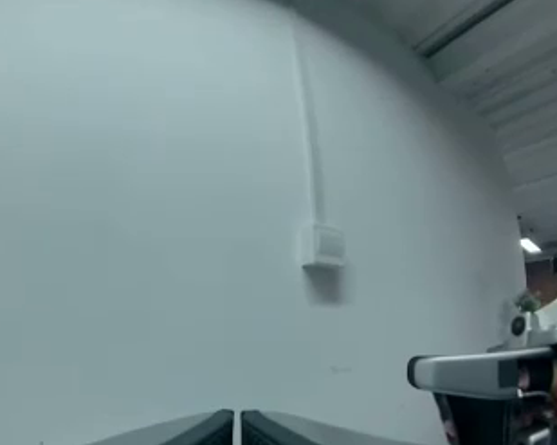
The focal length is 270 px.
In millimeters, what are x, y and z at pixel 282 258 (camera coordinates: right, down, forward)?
(8, 72, 552)

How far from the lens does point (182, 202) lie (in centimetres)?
47.6

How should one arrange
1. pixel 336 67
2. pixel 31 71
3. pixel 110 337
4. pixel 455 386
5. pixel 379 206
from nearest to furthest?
pixel 455 386 < pixel 110 337 < pixel 31 71 < pixel 379 206 < pixel 336 67

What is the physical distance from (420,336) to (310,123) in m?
0.68

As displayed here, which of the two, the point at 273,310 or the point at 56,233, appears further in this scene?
the point at 273,310

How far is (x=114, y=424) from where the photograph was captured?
29.6 centimetres

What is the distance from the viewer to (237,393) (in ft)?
1.37

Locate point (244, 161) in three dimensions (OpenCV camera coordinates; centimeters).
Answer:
(-6.9, -13.0, 57.5)

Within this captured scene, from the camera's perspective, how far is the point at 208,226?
488 millimetres

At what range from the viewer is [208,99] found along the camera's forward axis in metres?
0.58

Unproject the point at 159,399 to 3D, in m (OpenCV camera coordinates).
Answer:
(-0.186, 0.282, 0.347)

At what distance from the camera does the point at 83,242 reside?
0.36 m

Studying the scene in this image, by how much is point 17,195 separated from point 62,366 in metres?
0.29

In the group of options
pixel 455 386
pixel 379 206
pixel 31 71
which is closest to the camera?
pixel 455 386

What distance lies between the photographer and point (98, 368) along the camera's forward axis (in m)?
0.32

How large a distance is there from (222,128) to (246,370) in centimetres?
49.0

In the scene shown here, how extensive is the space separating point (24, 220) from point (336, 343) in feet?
2.12

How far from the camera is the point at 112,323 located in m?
0.35

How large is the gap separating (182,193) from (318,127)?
42.5 cm

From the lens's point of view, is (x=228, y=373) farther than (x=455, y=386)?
Yes

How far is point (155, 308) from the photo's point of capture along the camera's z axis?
39.3 cm

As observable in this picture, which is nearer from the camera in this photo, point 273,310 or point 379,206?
point 273,310

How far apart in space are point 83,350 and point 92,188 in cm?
27.0
